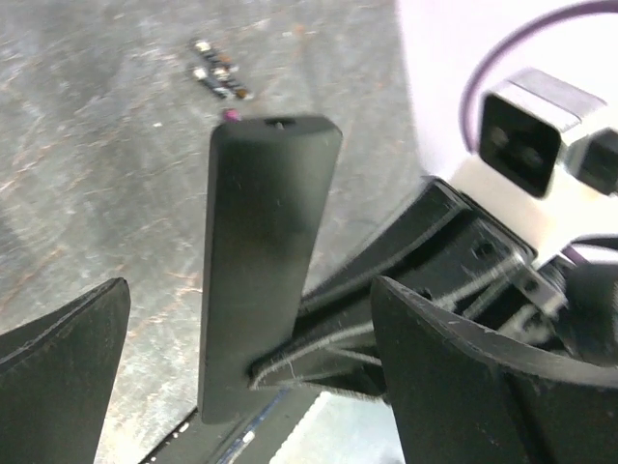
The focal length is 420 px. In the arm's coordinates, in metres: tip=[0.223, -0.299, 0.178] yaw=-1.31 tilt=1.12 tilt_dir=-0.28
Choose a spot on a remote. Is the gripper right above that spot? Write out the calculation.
Remote: at (264, 252)
Going straight down, the gripper lands at: (248, 285)
Offset right in the picture ≈ -0.008 m (measured in the arm's xy plane; from this camera angle, the point appears right of the landing spot)
Offset up in the picture ≈ 0.012 m
Picture right, in the arm's axes = (cos(yaw), sin(yaw)) = (cos(-1.31), sin(-1.31)) = (0.258, -0.966)
Picture up, in the arm's axes = (-sin(yaw), cos(yaw)) = (0.966, 0.258)
Move = offset right × picture right + offset up × picture up = -0.008 × (0.258, -0.966) + 0.012 × (0.966, 0.258) = (0.010, 0.011) m
New position = tip + move = (0.223, -0.299) + (0.010, 0.011) = (0.233, -0.288) m
Distance to move = √(0.010² + 0.011²) = 0.015 m
Lined up (within 0.02 m)? 0.015 < 0.02, so yes
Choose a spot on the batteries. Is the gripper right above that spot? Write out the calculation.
Batteries: at (218, 77)
Going straight down, the gripper lands at: (248, 285)
Offset right in the picture ≈ 0.126 m (measured in the arm's xy plane; from this camera angle, the point appears left of the landing spot)
Offset up in the picture ≈ 0.147 m
Picture right, in the arm's axes = (cos(yaw), sin(yaw)) = (cos(-1.31), sin(-1.31)) = (0.258, -0.966)
Picture up, in the arm's axes = (-sin(yaw), cos(yaw)) = (0.966, 0.258)
Move = offset right × picture right + offset up × picture up = 0.126 × (0.258, -0.966) + 0.147 × (0.966, 0.258) = (0.175, -0.084) m
New position = tip + move = (0.223, -0.299) + (0.175, -0.084) = (0.398, -0.383) m
Distance to move = √(0.175² + (-0.084)²) = 0.194 m
Lined up (within 0.02 m)? 0.194 ≥ 0.02, so no
